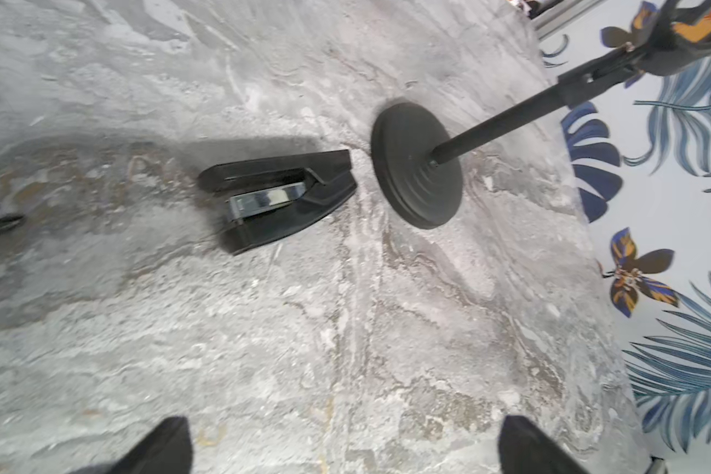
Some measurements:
How much lateral travel brings the tool tip in line with the black pole @ (529, 109) in inches? Reply in plain English. It's 5.4 inches to the right.
In this picture, how far from the camera is the black pole @ (529, 109) in inches? Reply in plain English. The camera is 10.9 inches from the black pole @ (529, 109).
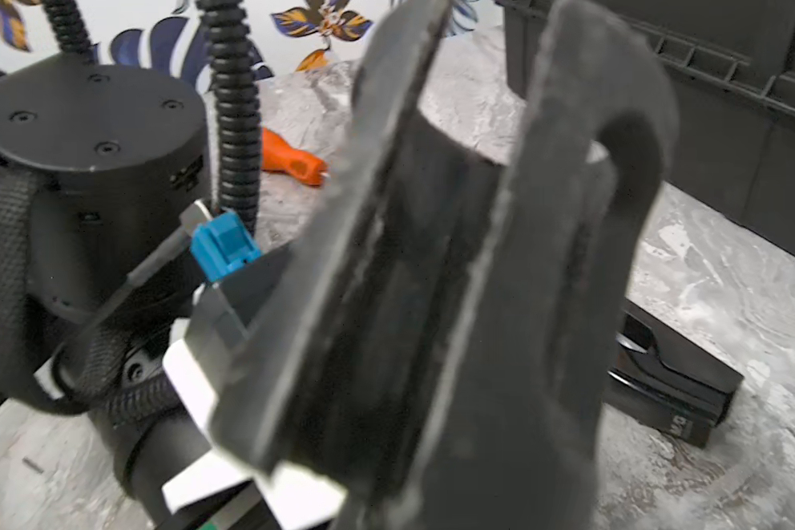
How much lateral travel brings the tool tip in line with the orange-handled screwdriver in inches? Reply in plain English. It's 5.3 inches to the left.
In this picture, how far from the camera is the orange-handled screwdriver in inches? Reply in plain English. The camera is 18.0 inches from the orange-handled screwdriver.
